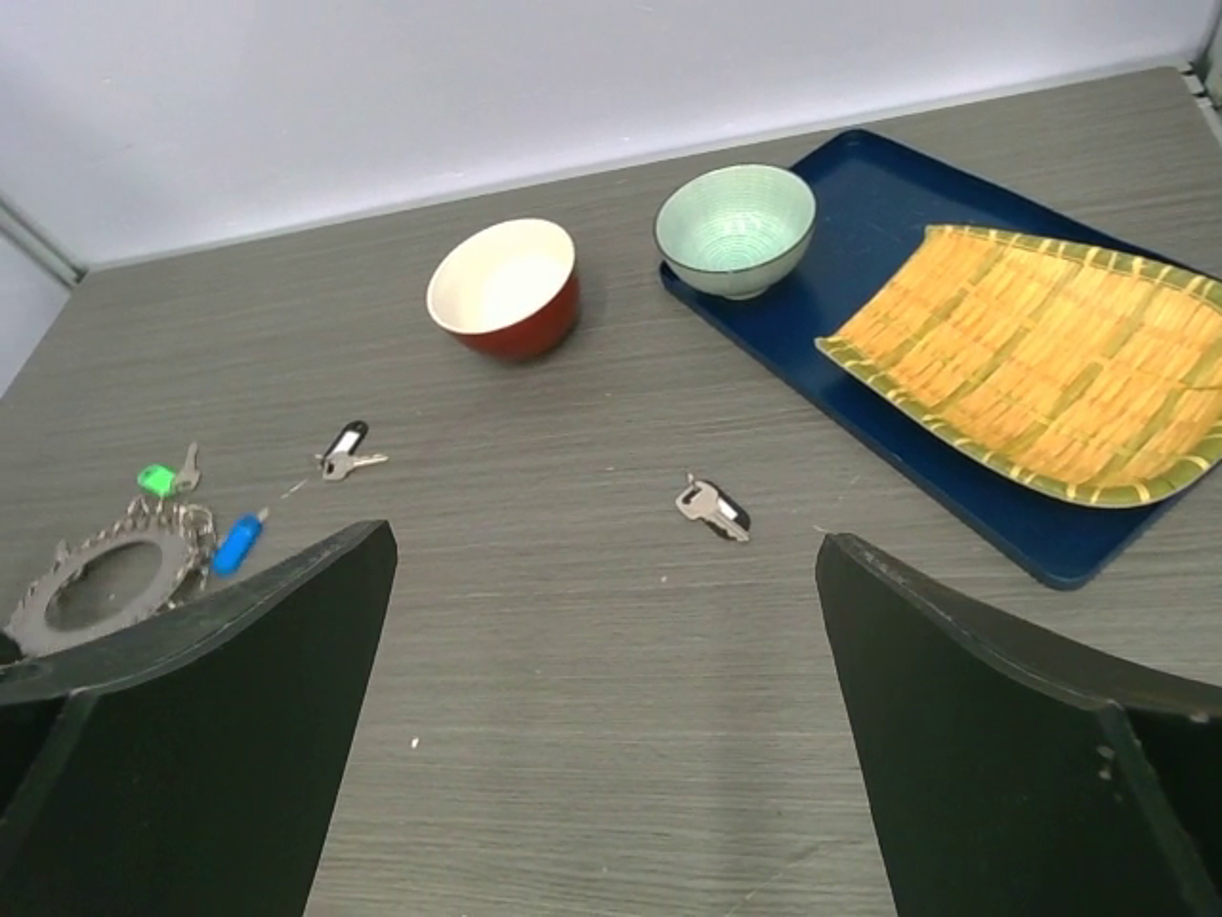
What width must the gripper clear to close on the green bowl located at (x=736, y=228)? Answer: Around 0.112 meters
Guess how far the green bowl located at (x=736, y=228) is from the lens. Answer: Around 0.544 meters
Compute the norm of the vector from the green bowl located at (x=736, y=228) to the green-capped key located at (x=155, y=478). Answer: Around 0.512 meters
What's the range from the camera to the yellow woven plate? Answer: Around 0.435 meters
